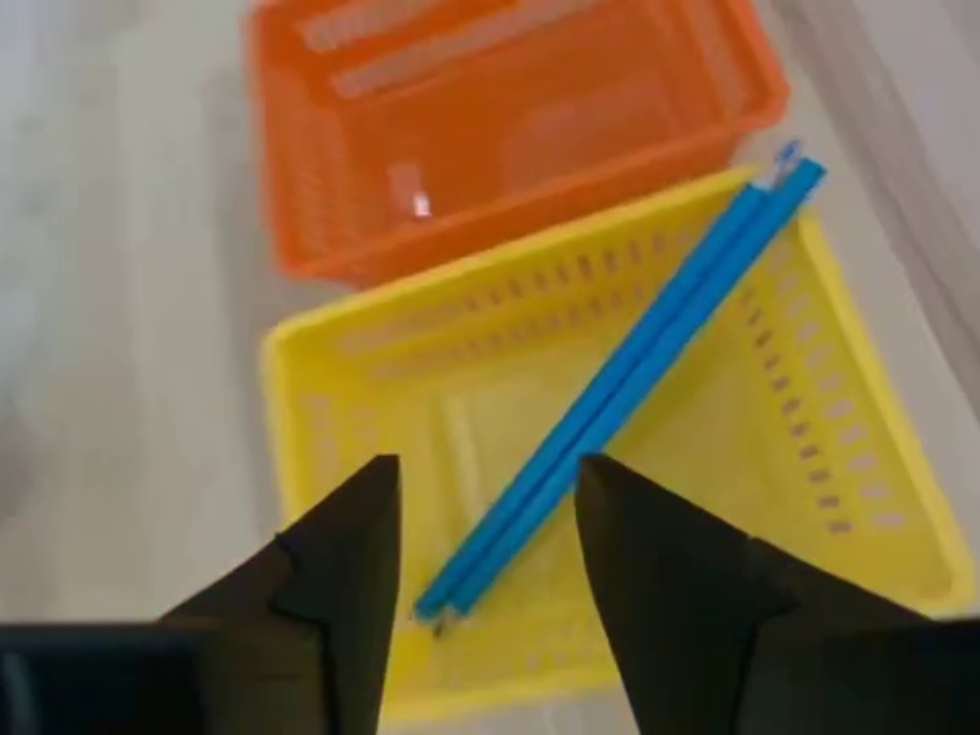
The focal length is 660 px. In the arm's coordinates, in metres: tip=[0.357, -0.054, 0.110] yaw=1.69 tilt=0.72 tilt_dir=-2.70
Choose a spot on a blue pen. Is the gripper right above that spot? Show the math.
Blue pen: pixel (803, 180)
Where the gripper would land: (562, 541)
Offset right in the picture: about 0.071 m
Offset up in the picture: about 0.081 m
Picture right, in the arm's axes = (cos(yaw), sin(yaw)) = (cos(1.69), sin(1.69)) = (-0.119, 0.993)
Picture up, in the arm's axes = (-sin(yaw), cos(yaw)) = (-0.993, -0.119)
Move = offset right * picture right + offset up * picture up = 0.071 * (-0.119, 0.993) + 0.081 * (-0.993, -0.119) = (-0.089, 0.061) m
Target = tip + move = (0.357, -0.054) + (-0.089, 0.061) = (0.268, 0.007) m
Length of the move = sqrt((-0.089)^2 + 0.061^2) = 0.108 m
Lined up (within 0.02 m)? 0.108 >= 0.02, so no
